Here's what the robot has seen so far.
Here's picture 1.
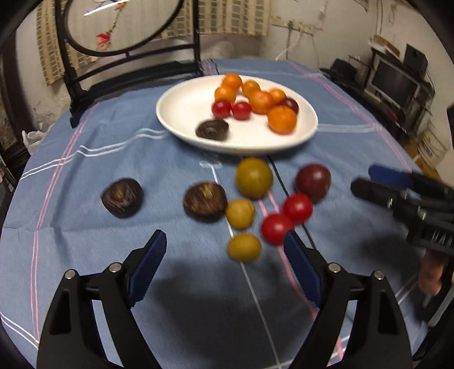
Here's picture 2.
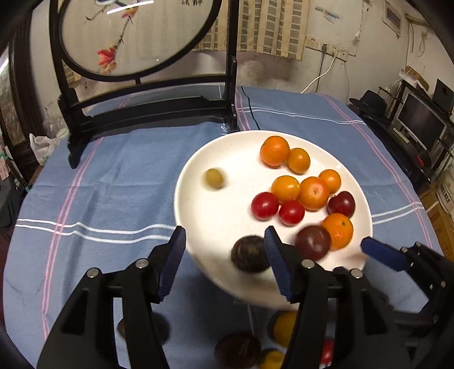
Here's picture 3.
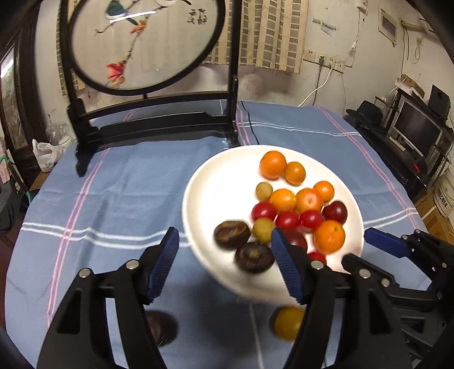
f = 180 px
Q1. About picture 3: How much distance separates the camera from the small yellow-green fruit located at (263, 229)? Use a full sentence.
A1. The depth of the small yellow-green fruit located at (263, 229) is 0.185 metres.

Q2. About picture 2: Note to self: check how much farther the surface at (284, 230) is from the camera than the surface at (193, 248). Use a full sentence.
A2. The depth offset of the surface at (284, 230) relative to the surface at (193, 248) is 0.045 metres.

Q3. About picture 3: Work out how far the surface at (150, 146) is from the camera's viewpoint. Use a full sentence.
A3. From where the picture was taken, the surface at (150, 146) is about 0.339 metres away.

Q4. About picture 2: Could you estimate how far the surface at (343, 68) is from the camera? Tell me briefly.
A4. The depth of the surface at (343, 68) is 0.748 metres.

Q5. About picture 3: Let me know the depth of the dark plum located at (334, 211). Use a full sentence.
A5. Looking through the camera, the dark plum located at (334, 211) is about 0.199 metres away.

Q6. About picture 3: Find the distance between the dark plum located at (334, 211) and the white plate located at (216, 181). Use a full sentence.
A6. distance from the dark plum located at (334, 211) to the white plate located at (216, 181) is roughly 0.176 metres

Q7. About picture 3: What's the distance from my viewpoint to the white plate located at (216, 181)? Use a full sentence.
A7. Relative to the camera, the white plate located at (216, 181) sits at a depth of 0.258 metres.

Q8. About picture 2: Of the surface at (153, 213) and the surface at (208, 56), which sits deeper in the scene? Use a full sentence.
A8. Comparing how far the surface at (153, 213) and the surface at (208, 56) are from the camera, the farther is the surface at (208, 56).

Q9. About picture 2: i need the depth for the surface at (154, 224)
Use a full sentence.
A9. The distance between the camera and the surface at (154, 224) comes out to 0.188 metres.

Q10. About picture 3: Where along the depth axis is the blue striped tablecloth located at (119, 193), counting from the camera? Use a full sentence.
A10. The image puts the blue striped tablecloth located at (119, 193) at a depth of 0.252 metres.

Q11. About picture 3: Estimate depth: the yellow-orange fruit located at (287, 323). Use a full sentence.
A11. From the lens, the yellow-orange fruit located at (287, 323) is about 0.117 metres away.

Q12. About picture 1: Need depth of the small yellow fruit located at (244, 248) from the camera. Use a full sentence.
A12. The small yellow fruit located at (244, 248) lies at roughly 0.129 metres from the camera.

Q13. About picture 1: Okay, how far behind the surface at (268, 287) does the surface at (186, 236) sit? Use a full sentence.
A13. Compared with the surface at (268, 287), the surface at (186, 236) is farther from the lens by 0.030 metres.

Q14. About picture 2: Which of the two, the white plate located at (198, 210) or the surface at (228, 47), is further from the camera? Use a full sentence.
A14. Of the white plate located at (198, 210) and the surface at (228, 47), the one sitting further away is the surface at (228, 47).

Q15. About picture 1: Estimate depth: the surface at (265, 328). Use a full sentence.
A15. The surface at (265, 328) appears at a camera distance of 0.102 metres.

